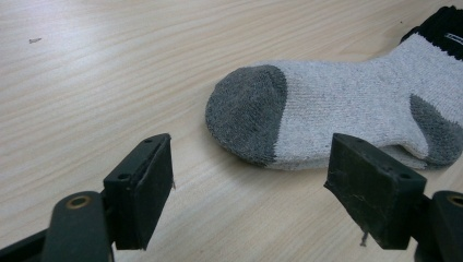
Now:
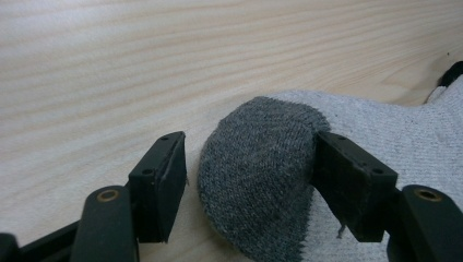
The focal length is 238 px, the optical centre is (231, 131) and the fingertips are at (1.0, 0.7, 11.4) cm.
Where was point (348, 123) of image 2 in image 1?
[300, 73]
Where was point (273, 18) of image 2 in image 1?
[244, 25]
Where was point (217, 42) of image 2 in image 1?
[205, 48]
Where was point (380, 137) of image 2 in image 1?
[328, 81]
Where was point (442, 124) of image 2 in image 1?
[384, 70]
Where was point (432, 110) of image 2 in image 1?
[376, 61]
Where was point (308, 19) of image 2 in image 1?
[272, 20]
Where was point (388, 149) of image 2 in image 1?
[335, 88]
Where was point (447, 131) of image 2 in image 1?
[387, 74]
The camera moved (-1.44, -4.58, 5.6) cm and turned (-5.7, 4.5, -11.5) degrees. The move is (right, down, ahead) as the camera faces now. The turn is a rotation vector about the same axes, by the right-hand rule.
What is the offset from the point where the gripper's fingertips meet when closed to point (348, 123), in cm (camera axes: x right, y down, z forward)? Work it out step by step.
Match in image 1: (300, 73)
Lens distortion: small
Without the rotation = (300, 73) rotated by (5.7, -4.5, 11.5) degrees = (294, 62)
Shift in y = 62 - 123 = -61 px
Pixels from centre = 62 - 131 = -69 px
Depth = (focal length * move down - pixels from centre * move ahead) / shift = (238 * (-4.58) - (-69) * 5.6) / (-61) = (-1090.04 - (-386.4)) / (-61) = -703.64 / (-61) = 11.5 cm
Right of the camera = (x - centre x) * depth / focal length = (348 - 231) * 11.5 / 238 = 5.7 cm
Down from the camera = (y - centre y) * depth / focal length = (123 - 131) * 11.5 / 238 = -0.4 cm
From the fingertips = (right, down, depth) - fingertips = (5.7, -0.4, 11.5) - (1.0, 0.7, 11.4) = (4.7, -1.1, 0.1) cm
Is that point where the fingertips would close? maybe
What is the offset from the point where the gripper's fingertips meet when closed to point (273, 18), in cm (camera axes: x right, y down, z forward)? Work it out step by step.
Match in image 1: (244, 25)
Lens distortion: small
Without the rotation = (244, 25) rotated by (5.7, -4.5, 11.5) degrees = (250, -1)
Shift in x = 250 - 273 = -23 px
Pixels from centre = 250 - 231 = 19 px
Depth = (focal length * move right - pixels from centre * move ahead) / shift = (238 * (-1.44) - 19 * 5.6) / (-23) = (-342.72 - 106.4) / (-23) = -449.12 / (-23) = 19.5 cm
Right of the camera: about 3.5 cm
Down from the camera: about -9.4 cm
From the fingertips = (right, down, depth) - fingertips = (3.5, -9.4, 19.5) - (1.0, 0.7, 11.4) = (2.5, -10.1, 8.1) cm
Is that point where the fingertips would close? no
